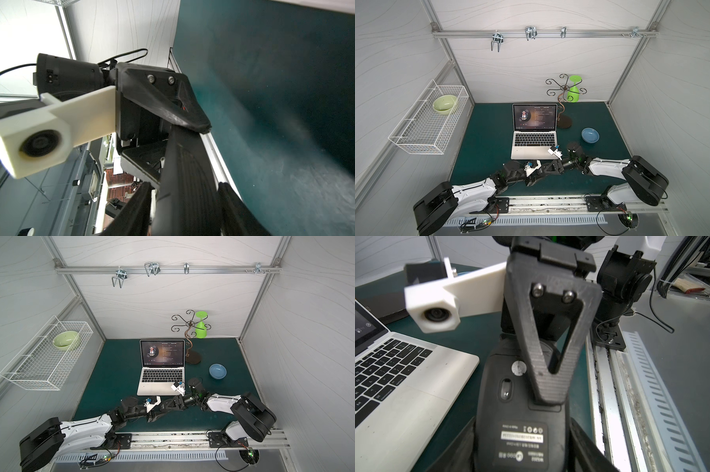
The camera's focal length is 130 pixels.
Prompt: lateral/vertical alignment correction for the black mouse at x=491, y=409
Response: 1.8 centimeters to the left, 2.4 centimeters up.

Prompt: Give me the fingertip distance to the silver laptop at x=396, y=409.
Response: About 19.1 centimeters.

